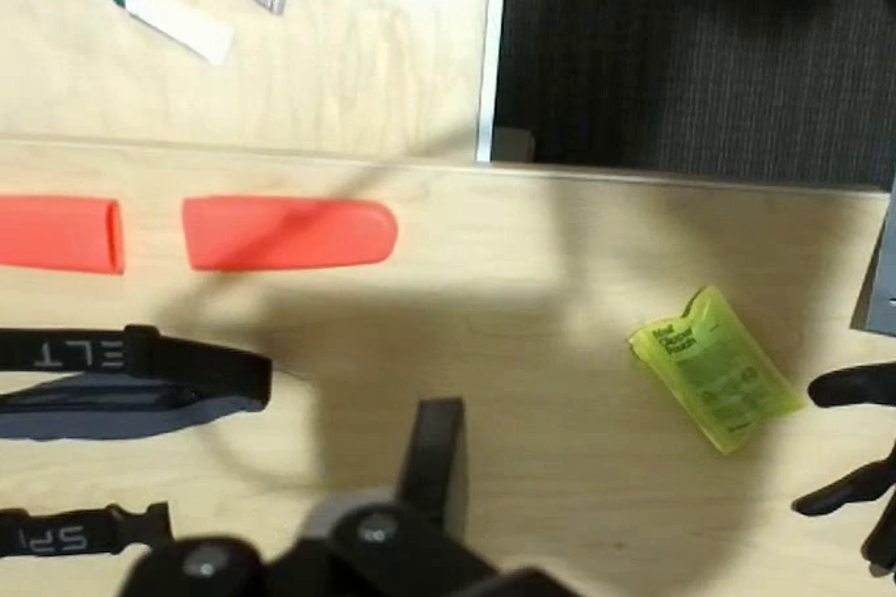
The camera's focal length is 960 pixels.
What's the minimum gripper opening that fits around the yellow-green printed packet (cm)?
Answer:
about 5.8 cm
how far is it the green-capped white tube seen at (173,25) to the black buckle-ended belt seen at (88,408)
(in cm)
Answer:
about 23.3 cm
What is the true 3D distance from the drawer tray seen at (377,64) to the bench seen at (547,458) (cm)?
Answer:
about 26.5 cm
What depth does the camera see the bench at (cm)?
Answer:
about 60.2 cm
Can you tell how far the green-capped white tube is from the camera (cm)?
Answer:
about 57.5 cm
